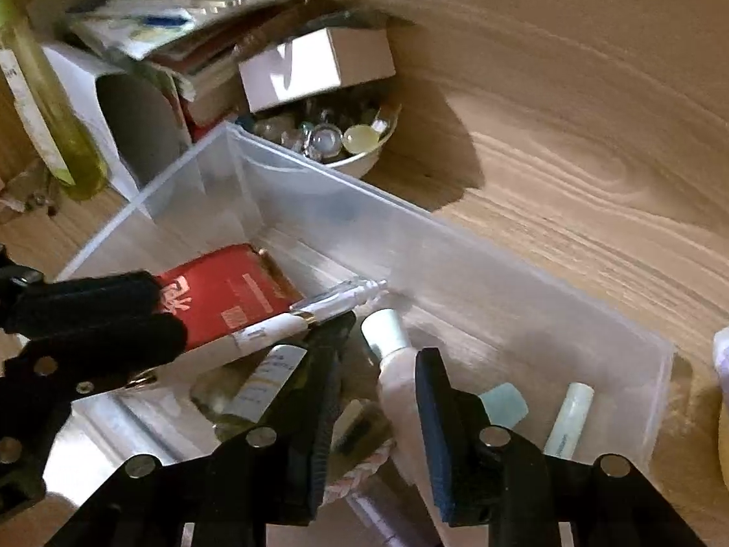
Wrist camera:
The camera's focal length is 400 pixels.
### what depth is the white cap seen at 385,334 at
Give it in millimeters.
The depth is 196 millimeters.

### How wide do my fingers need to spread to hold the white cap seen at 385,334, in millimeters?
I'd estimate 20 millimeters.

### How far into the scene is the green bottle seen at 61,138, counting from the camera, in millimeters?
The green bottle seen at 61,138 sits about 235 millimeters away.

